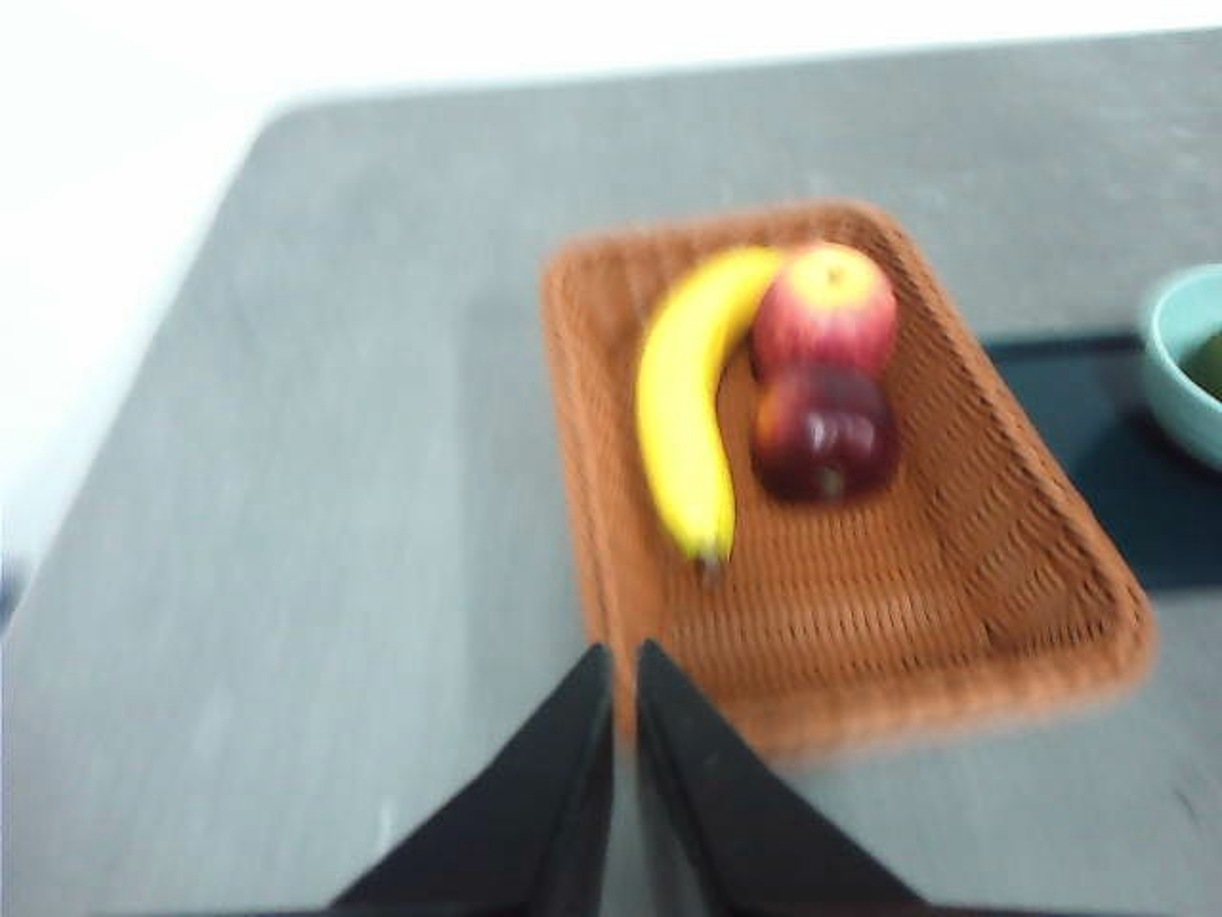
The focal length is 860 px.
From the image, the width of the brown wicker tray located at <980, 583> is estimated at 0.192 metres.
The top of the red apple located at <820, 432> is 0.068 metres above the table.
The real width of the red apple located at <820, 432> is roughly 0.061 metres.
